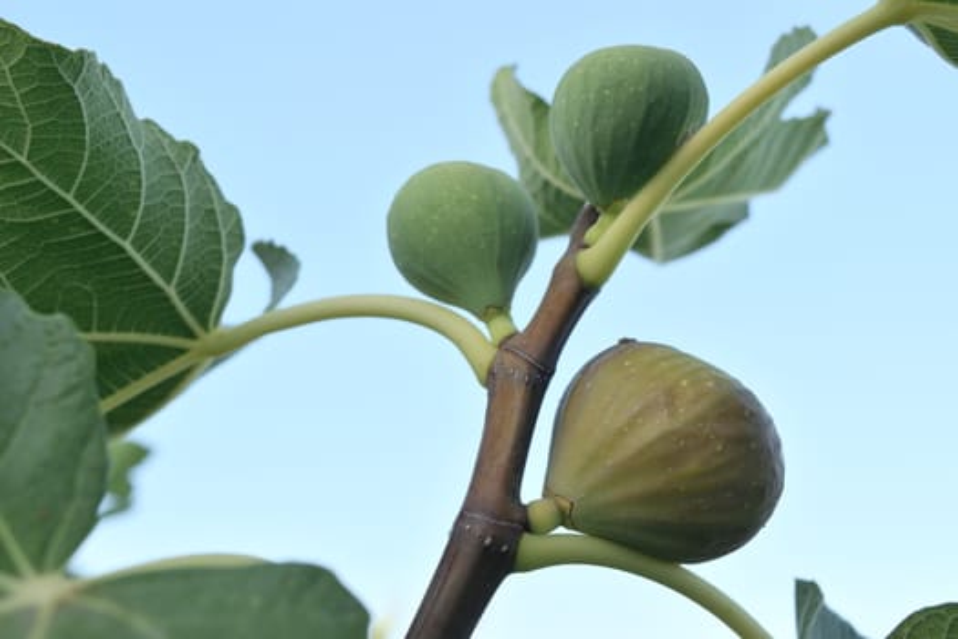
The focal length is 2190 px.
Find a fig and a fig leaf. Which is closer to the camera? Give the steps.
Fig: pixel (663, 455), depth ≈ 41.4 cm
Fig leaf: pixel (701, 187), depth ≈ 58.8 cm
Comparison: 41.4 < 58.8
Closer: fig
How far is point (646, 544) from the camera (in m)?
0.415
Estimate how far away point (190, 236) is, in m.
0.493
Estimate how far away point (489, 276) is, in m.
0.454
